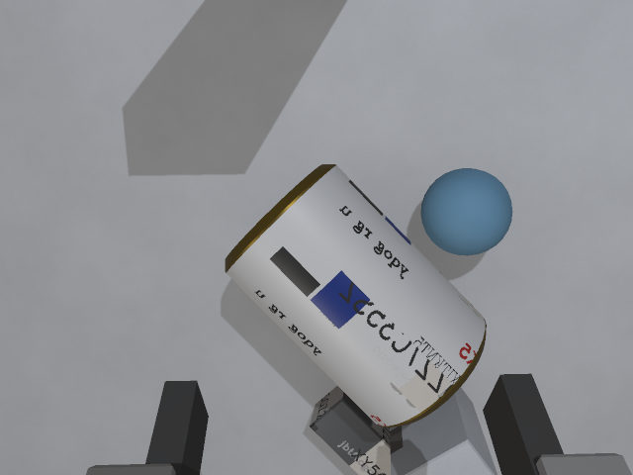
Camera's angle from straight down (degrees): 13
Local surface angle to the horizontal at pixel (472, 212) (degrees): 8
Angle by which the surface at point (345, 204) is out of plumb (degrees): 34
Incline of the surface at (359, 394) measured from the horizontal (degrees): 41
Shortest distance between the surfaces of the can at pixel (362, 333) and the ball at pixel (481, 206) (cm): 0.9
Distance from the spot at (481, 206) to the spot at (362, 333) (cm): 7.8
